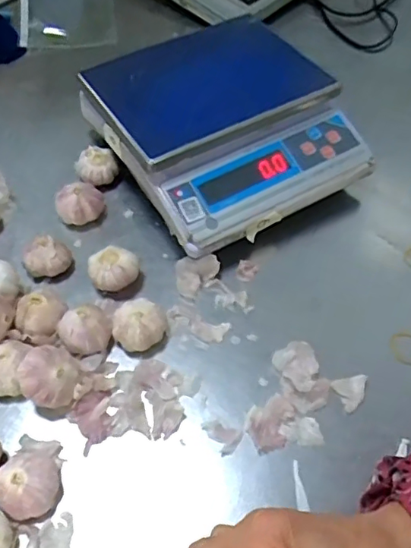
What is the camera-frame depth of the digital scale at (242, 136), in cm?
71.9
